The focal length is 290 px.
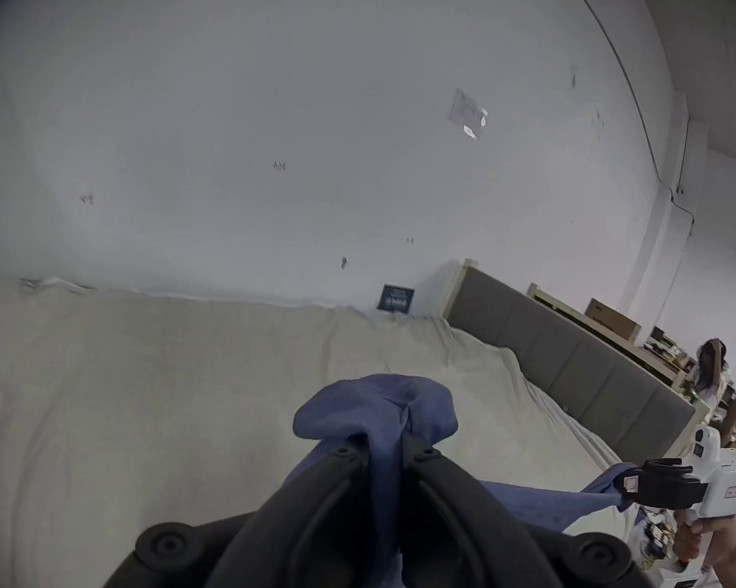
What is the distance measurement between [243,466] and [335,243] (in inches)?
33.09

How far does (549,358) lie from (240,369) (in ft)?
3.227

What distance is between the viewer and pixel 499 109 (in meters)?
1.116

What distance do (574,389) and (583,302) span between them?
2.377 meters

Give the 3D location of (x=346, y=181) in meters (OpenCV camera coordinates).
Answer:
(-0.080, -0.408, 0.995)

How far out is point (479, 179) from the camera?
4.084ft

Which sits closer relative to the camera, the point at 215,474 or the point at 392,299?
the point at 215,474

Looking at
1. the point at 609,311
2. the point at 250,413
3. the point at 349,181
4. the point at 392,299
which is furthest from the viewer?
the point at 609,311

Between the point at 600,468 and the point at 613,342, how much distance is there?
1.093 metres

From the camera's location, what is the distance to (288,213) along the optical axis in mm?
952

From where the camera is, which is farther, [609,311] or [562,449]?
[609,311]

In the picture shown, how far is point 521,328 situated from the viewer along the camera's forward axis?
100.9cm

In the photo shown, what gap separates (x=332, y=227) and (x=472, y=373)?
2.366ft

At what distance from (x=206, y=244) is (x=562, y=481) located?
1.257 meters

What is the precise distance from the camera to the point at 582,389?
743 mm

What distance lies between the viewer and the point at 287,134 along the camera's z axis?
32.83 inches

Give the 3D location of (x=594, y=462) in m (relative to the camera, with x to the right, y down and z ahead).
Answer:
(0.671, 0.497, 0.573)

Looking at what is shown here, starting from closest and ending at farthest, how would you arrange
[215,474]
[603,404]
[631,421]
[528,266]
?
[215,474] → [631,421] → [603,404] → [528,266]

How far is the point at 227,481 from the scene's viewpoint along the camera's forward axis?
33.8cm

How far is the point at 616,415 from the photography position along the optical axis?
617 millimetres

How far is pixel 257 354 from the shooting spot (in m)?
0.671

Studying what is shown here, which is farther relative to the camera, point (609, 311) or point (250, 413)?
point (609, 311)

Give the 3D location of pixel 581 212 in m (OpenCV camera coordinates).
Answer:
(1.663, -0.680, 1.800)
